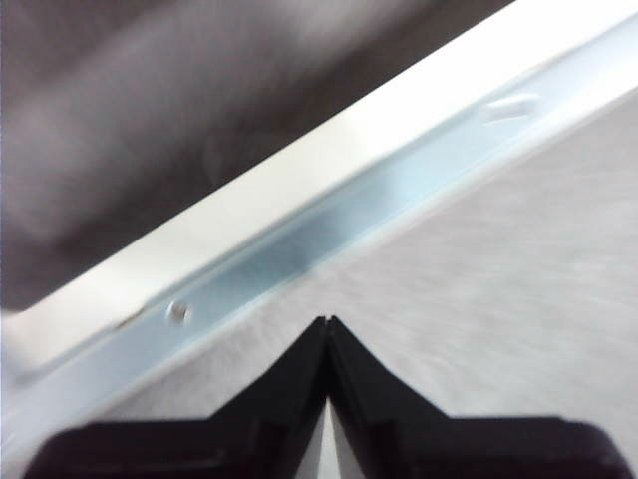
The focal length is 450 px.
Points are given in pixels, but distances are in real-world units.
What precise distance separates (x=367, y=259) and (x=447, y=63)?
8.6cm

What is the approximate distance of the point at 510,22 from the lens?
0.437 ft

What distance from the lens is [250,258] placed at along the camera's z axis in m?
0.141

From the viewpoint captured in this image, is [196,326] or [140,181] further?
[140,181]

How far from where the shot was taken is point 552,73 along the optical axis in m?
0.135

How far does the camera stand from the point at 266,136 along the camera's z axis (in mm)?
176

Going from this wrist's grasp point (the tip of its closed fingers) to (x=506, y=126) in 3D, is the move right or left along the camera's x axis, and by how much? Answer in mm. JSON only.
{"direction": "right", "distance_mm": 54}

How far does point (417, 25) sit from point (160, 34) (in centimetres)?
9.3

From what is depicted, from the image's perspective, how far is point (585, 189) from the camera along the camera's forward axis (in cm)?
19.4

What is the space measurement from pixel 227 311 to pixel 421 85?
9.1cm

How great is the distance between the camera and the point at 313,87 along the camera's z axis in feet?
0.566

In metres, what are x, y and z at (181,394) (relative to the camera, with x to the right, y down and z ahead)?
(-0.063, 0.068, 0.199)

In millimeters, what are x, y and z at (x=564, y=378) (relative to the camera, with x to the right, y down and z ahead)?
(113, 66, 217)

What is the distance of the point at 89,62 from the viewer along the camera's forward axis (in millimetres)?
163

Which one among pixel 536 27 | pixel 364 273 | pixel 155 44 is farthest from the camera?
pixel 364 273

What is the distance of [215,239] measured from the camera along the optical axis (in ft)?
0.459

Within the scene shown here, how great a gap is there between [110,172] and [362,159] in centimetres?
10.0

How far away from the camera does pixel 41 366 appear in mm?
144

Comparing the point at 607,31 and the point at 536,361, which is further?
the point at 536,361

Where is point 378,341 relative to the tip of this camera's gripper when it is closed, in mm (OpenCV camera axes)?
(22, 16, 79)

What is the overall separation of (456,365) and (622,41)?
0.142 meters

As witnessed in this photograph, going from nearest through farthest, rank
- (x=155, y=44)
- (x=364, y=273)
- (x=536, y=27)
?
(x=536, y=27)
(x=155, y=44)
(x=364, y=273)

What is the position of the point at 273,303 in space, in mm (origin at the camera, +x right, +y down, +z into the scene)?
(-23, 27, 193)

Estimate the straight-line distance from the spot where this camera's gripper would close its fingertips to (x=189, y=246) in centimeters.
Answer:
5.4

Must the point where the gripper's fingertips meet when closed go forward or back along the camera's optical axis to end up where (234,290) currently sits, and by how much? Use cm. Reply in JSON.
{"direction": "forward", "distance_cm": 2.0}

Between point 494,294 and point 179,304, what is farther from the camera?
point 494,294

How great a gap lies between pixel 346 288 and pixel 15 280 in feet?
0.436
